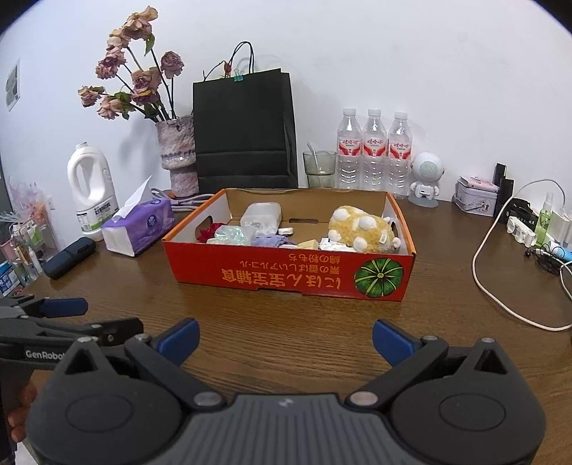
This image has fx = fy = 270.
Need depth of the spot at pixel <296, 258> from the camera. [centimeters] Round it. Answer: 30 centimeters or so.
Need depth of the spot at pixel <231, 241> from the camera. [centimeters] Round it. Answer: 34 centimeters or so.
Need depth of the spot at pixel <477, 125> from the camera. [centimeters] Round it. Answer: 49 centimeters or so.
Need depth of the spot at pixel <118, 190> from the camera. [centimeters] Round it. Answer: 92 centimeters or so.
Need depth of the spot at pixel <275, 389> from the camera. [centimeters] Round it. Answer: 22 centimeters or so.
Need depth of the spot at pixel <99, 356> from the camera. [centimeters] Round it. Answer: 6 centimeters or so.
